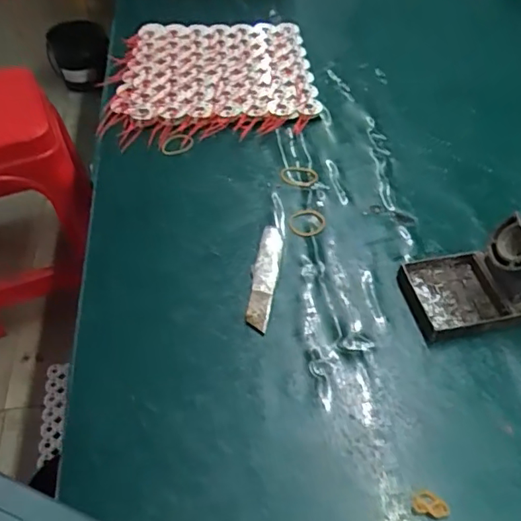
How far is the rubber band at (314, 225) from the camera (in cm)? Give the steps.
Edges: (288, 223), (325, 223)
Actual size ≈ 3.5 cm
Size in pixels = 325 - 288 = 37 px
Focal length ≈ 520 px
Depth = focal length * actual size / size in pixels = 520 * 3.5 / 37 = 49.2 cm
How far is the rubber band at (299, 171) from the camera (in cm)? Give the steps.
Edges: (280, 174), (318, 180)
Actual size ≈ 3.9 cm
Size in pixels = sqrt((318 - 280)^2 + (180 - 174)^2) = 38 px
Depth = focal length * actual size / size in pixels = 520 * 3.9 / 38 = 53.4 cm
